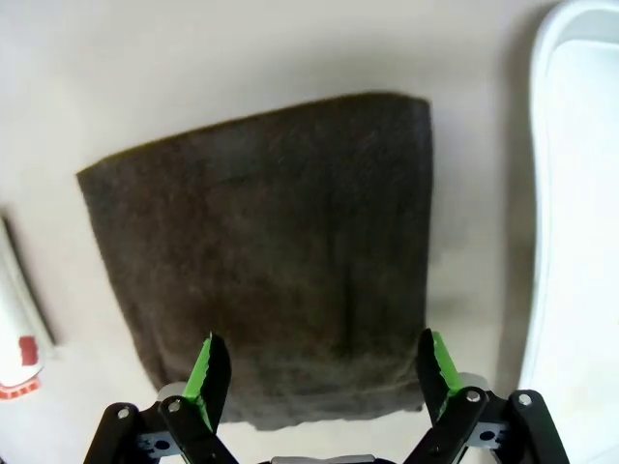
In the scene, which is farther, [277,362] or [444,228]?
[277,362]

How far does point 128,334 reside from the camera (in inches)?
7.53

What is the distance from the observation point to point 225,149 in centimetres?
14.2

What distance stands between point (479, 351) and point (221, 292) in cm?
13.7

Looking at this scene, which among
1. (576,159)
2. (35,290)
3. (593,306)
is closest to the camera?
(576,159)

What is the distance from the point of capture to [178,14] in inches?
5.06

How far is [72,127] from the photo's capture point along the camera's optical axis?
15.1 cm

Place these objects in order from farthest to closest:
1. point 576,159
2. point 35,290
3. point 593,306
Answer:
1. point 35,290
2. point 593,306
3. point 576,159

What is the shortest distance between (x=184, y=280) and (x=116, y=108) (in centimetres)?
9.2

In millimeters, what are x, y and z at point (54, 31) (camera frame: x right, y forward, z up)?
(-141, 133, 116)

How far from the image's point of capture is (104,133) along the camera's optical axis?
151 millimetres

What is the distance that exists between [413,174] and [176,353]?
15.3 centimetres

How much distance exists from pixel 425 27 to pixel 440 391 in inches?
5.37

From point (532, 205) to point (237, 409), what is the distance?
188 millimetres

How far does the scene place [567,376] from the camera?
0.164 m

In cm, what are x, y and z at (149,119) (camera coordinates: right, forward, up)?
(-7.4, 14.7, 5.6)

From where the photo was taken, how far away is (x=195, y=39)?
0.132 meters

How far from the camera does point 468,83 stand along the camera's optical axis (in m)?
0.126

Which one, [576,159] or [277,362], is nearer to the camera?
[576,159]

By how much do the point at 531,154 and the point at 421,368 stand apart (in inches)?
4.08

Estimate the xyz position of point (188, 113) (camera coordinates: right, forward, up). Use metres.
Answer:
(-0.054, 0.144, 0.056)

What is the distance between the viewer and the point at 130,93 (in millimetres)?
143
